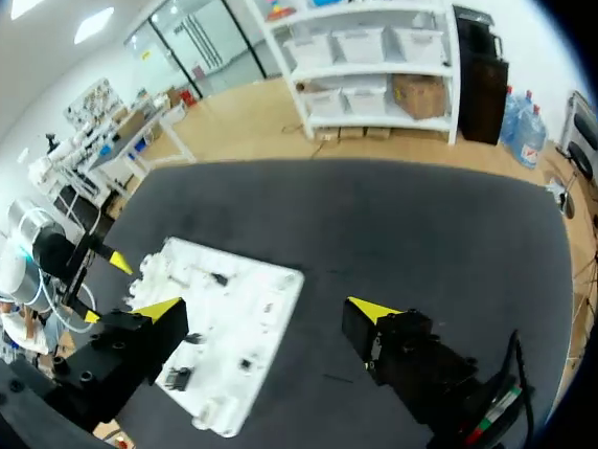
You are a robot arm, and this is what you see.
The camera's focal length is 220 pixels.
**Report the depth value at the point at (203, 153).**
The distance between the lens and the point at (203, 153) is 2.0 metres.

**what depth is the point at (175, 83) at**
The camera sees the point at (175, 83) at a depth of 2.7 metres.

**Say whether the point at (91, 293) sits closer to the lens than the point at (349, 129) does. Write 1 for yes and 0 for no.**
1

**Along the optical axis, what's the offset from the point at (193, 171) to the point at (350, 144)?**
How much farther the point at (350, 144) is than the point at (193, 171) from the camera: 0.9 metres.

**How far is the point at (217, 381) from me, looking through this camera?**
The z-distance from the camera to the point at (217, 381) is 0.2 metres.

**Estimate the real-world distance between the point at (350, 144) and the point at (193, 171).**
The point at (350, 144) and the point at (193, 171) sit about 1.2 metres from each other.

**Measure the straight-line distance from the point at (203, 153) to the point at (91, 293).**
From the point at (203, 153) to the point at (91, 293) it is 1.9 metres.

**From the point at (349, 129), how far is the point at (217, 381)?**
Between the point at (349, 129) and the point at (217, 381), the distance is 1.6 metres.

